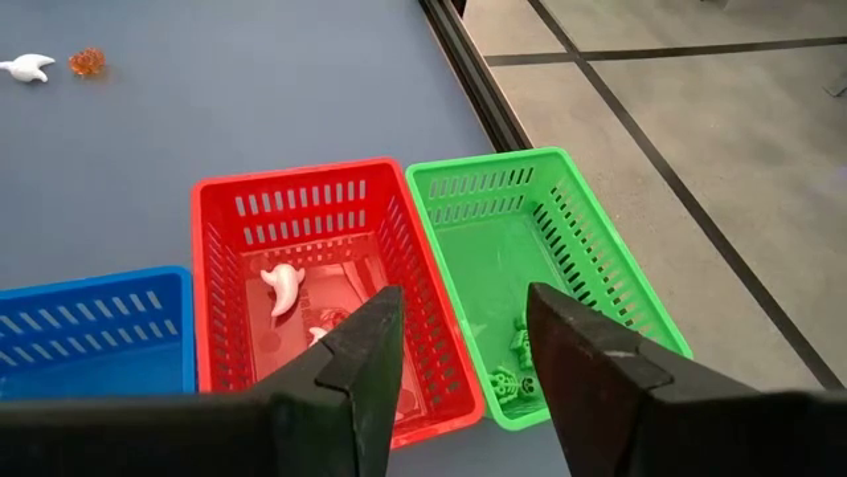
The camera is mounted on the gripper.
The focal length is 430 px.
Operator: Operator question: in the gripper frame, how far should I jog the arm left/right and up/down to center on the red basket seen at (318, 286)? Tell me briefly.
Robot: Go 7.4 centimeters left and 6.5 centimeters down.
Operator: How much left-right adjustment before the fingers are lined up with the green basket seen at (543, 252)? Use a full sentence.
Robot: With respect to the gripper tips, the lateral displacement of the green basket seen at (543, 252) is 7.5 centimeters right.
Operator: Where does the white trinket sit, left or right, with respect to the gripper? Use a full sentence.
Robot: In the photo, the white trinket is found to the left of the gripper.
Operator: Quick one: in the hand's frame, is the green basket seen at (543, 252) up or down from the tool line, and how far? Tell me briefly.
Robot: Shift 6.0 centimeters down.
